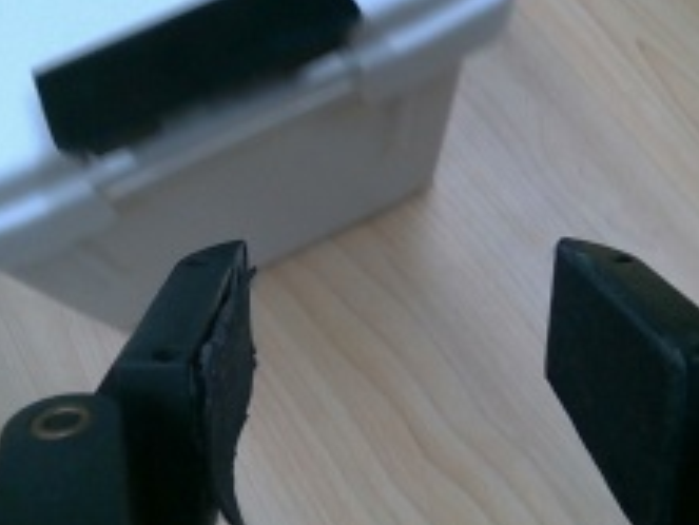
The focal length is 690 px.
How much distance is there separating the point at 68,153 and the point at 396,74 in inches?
3.29

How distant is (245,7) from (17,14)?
56 mm

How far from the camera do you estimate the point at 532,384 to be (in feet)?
0.888

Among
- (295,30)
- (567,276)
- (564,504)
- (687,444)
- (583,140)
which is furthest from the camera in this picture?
(583,140)

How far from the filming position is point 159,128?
15.6 cm

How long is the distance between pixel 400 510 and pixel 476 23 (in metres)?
0.175

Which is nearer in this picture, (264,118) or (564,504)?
(264,118)

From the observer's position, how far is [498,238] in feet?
0.951

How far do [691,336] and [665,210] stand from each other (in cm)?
24.0

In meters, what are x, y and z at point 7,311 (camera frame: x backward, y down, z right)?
(-0.289, 0.021, -0.144)

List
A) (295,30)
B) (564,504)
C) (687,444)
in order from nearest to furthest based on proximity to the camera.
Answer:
1. (687,444)
2. (295,30)
3. (564,504)

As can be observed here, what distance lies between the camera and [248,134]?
0.171m

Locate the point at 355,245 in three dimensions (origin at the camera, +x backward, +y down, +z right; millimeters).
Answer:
(-292, -8, 3)

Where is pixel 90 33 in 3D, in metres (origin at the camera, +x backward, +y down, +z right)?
(-0.158, -0.054, -0.061)

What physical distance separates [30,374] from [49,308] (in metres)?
0.028

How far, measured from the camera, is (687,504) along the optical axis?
0.245ft

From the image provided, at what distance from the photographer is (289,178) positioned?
222 millimetres

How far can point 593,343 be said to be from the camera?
0.295 ft

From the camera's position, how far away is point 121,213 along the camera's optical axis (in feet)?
0.614

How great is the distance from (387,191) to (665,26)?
16.3 cm

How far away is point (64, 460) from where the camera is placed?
62 mm

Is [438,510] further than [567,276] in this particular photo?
Yes

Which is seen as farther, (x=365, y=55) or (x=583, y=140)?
(x=583, y=140)
